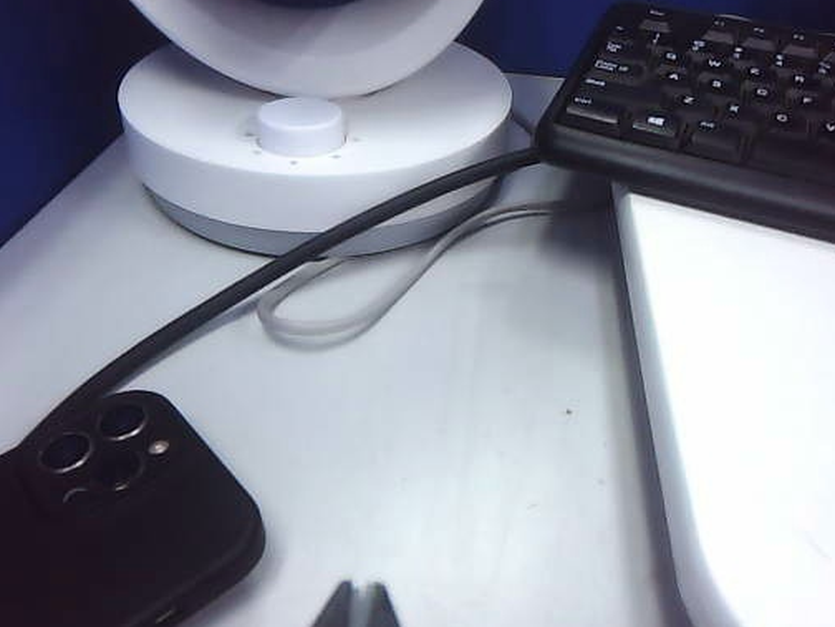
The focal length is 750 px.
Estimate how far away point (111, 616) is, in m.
0.175
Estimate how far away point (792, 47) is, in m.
0.351
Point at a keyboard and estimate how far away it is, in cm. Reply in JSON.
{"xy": [782, 126], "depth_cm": 30.1}
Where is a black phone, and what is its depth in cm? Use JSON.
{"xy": [50, 561], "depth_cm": 18.5}
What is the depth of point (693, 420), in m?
0.198
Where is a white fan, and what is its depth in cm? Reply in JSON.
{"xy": [390, 105], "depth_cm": 36.7}
